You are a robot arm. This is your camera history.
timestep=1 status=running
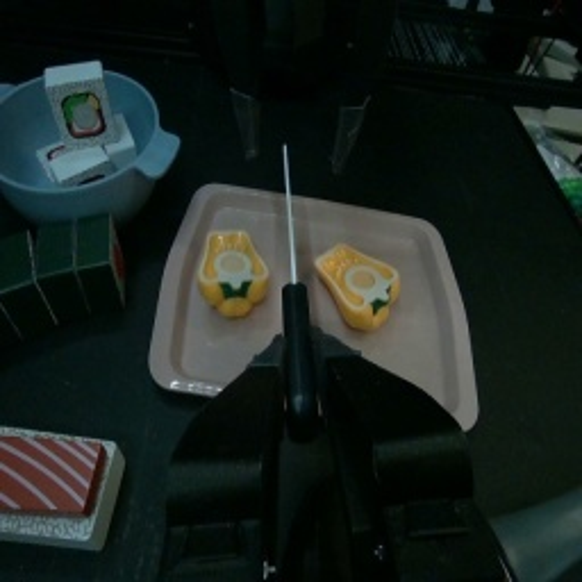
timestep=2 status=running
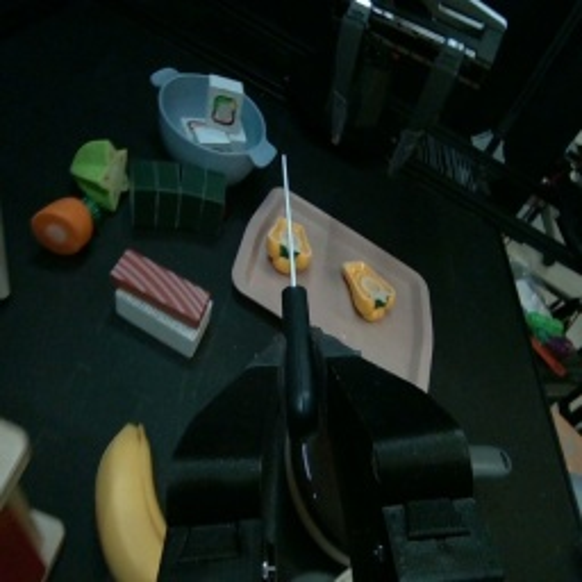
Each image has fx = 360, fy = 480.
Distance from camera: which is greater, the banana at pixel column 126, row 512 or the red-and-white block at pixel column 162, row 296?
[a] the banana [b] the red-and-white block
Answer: b
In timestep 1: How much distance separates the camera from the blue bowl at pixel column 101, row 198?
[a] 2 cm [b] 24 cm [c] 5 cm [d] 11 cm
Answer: b
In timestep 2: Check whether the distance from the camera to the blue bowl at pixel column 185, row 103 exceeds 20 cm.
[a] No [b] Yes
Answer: b
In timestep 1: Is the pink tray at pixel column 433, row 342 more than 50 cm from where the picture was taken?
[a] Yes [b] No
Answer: b
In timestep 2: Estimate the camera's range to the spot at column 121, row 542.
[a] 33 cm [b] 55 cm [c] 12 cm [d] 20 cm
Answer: d
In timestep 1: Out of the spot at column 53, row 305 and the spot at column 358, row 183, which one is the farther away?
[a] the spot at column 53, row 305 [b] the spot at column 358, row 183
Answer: b
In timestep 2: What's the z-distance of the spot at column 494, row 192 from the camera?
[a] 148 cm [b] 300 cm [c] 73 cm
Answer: c
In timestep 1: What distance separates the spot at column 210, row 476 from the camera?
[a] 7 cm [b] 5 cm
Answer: a
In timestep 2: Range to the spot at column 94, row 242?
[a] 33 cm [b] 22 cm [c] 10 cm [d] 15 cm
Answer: a
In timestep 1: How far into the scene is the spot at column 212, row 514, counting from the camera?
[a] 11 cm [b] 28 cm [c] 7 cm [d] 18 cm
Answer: c
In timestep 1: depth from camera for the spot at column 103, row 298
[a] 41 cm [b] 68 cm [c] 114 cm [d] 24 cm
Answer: d
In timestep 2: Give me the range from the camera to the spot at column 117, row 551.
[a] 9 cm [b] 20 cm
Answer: b
